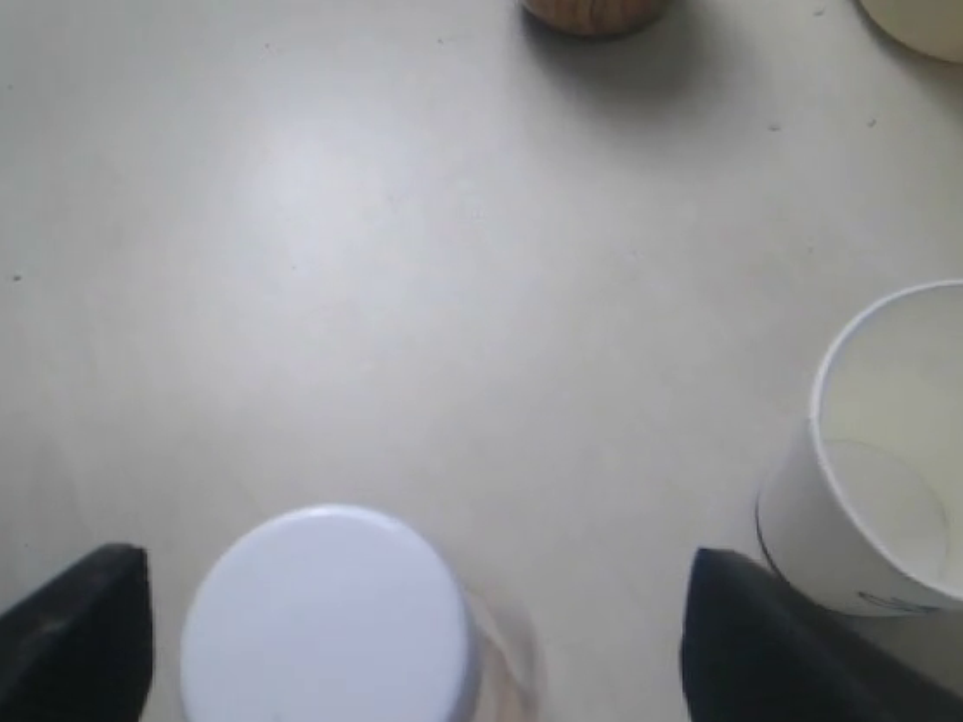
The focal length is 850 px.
| the white paper cup at (x=894, y=456) depth along approach from the fingertips | 14 centimeters |
| the white paper cup at (x=894, y=456) side-to-side offset from the fingertips | right 15 centimeters |
